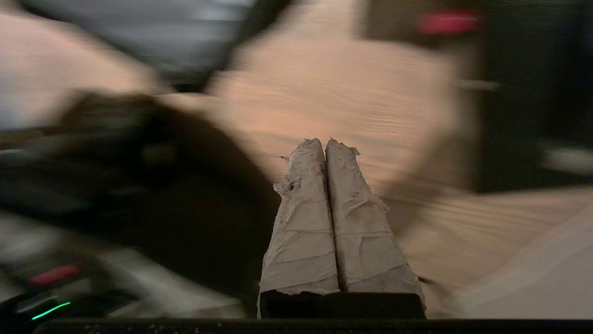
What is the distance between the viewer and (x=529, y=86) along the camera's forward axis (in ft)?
0.77

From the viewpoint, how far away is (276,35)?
382 mm
